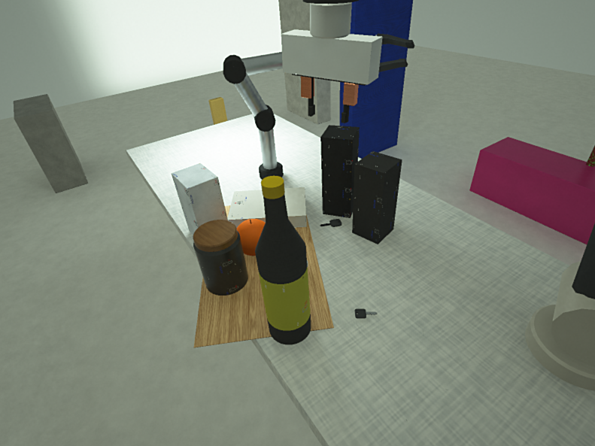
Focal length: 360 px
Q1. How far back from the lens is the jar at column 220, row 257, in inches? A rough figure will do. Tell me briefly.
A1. 25in or so.

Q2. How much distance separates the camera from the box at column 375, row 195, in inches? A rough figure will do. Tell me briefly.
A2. Maybe 29in.

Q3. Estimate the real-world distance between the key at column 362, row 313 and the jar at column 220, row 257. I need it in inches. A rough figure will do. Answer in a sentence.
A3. I get 11in.

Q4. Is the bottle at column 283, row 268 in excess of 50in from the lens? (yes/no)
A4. No.

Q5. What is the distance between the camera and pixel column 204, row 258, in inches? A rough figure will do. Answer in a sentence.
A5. I'd estimate 25in.

